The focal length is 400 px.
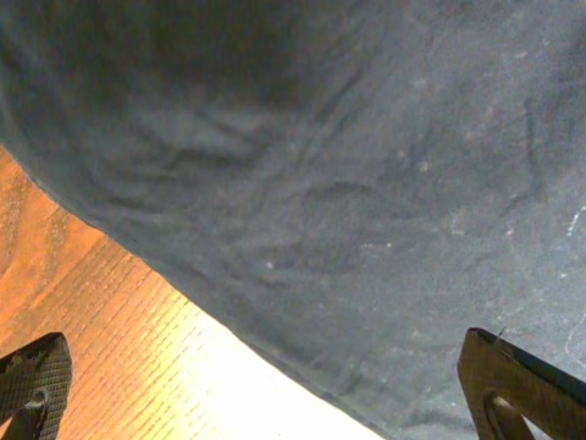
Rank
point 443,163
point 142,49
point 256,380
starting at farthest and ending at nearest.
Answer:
point 256,380 → point 443,163 → point 142,49

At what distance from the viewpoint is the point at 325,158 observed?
7.11 inches

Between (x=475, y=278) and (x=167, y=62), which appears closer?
(x=167, y=62)

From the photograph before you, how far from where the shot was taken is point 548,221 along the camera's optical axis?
197 millimetres

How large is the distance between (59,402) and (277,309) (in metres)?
0.12

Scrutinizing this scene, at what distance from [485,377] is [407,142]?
0.12m

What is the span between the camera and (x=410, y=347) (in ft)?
0.68

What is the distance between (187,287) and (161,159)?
2.48 inches

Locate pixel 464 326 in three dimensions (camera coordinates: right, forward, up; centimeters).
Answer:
(8.7, 20.8, -5.4)

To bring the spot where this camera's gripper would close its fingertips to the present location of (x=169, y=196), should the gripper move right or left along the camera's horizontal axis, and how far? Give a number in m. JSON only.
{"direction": "left", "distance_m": 0.049}

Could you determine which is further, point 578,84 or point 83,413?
point 83,413

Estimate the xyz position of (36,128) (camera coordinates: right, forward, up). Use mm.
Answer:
(-114, 166, 40)

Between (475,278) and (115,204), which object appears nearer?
(115,204)

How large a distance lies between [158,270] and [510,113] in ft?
0.58

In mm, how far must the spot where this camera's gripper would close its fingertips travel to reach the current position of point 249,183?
100

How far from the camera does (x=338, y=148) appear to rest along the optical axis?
0.591 ft

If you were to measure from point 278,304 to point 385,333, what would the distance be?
56 millimetres

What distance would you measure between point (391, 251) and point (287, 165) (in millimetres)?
65

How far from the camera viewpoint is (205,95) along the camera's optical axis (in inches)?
6.65

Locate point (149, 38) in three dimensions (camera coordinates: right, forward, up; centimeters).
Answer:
(-6.0, 16.1, 7.6)

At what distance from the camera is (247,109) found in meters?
0.17

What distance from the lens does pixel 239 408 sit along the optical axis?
0.21m

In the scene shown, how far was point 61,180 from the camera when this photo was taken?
172mm

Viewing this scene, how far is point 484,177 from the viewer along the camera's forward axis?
18.9cm

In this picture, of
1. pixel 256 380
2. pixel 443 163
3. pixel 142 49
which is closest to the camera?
pixel 142 49

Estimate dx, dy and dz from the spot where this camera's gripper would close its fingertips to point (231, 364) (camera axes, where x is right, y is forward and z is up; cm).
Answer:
(-2.4, 10.9, -4.1)

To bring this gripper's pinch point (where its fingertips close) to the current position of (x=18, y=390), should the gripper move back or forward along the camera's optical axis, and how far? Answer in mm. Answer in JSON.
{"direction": "back", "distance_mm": 19}
